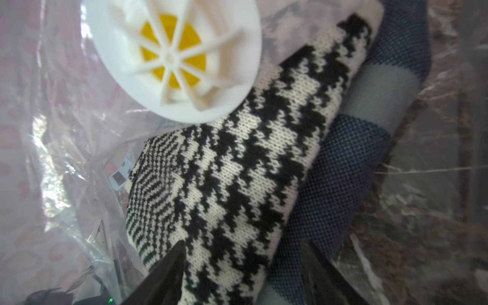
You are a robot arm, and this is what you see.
### Sideways, where's the black-and-white houndstooth knit blanket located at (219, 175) compared to the fingertips? In cm, please.
Approximately 1.5cm left.

### Depth of the black-and-white houndstooth knit blanket from the viewer? In cm, please.
Close to 10.6cm.

### What's the end-effector-frame vertical offset between the gripper's line and the black-and-white houndstooth knit blanket? In cm, please.
A correction of 2.9cm up.

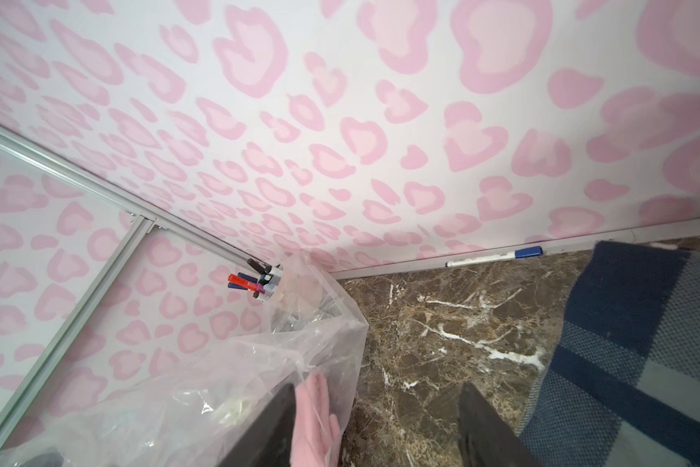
### Sideways, where's the navy plaid blanket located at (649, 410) compared to the fingertips? In cm, please.
Approximately 18.0cm right.

### Depth of the navy plaid blanket from the viewer? In cm, please.
Close to 17.9cm.

### What's the end-effector-frame vertical offset between the gripper's line and the navy plaid blanket? In cm, please.
A correction of 8.4cm down.

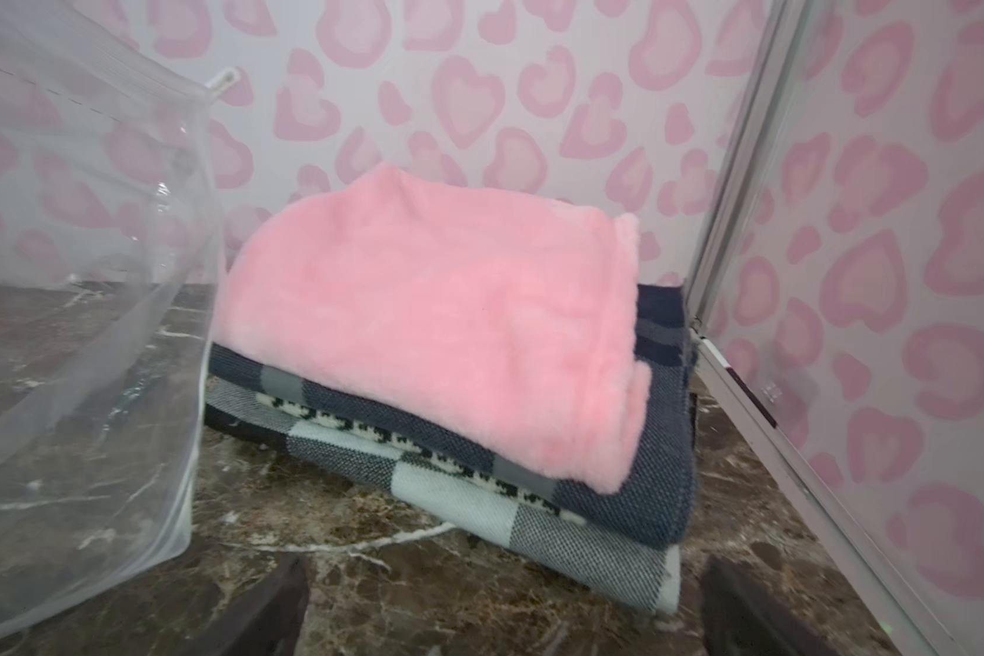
### Sideways, where's the pink blanket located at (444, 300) compared to the fingertips? In cm, please.
Approximately 2.8cm left.

### Depth of the pink blanket from the viewer? In cm, please.
Close to 18.4cm.

### What's the end-effector-frame vertical offset between the gripper's line and the pink blanket? In cm, please.
A correction of 2.7cm up.

